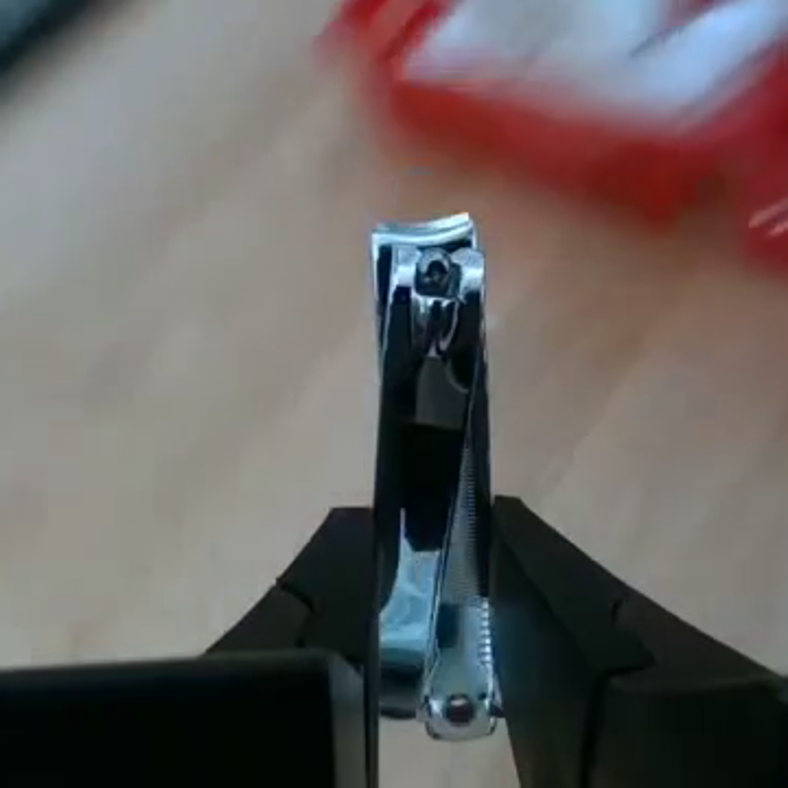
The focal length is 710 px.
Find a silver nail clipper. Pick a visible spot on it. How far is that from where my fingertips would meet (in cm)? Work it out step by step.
Where the fingertips would meet: at (435, 525), depth ~ 11.0 cm
Silver nail clipper: at (430, 259), depth ~ 9.6 cm
Forward = object depth - fingertip depth = 9.6 - 11.0 = -1.4 cm
Right of the fingertips ~ -0.2 cm
Down from the fingertips ~ -3.8 cm
Total distance = sqrt(forward**2 + right**2 + down**2) = sqrt((-1.4)**2 + (-0.2)**2 + (-3.8)**2) = 4.1 cm
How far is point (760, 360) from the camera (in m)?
0.239
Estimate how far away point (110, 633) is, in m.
0.225
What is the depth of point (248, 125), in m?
0.321
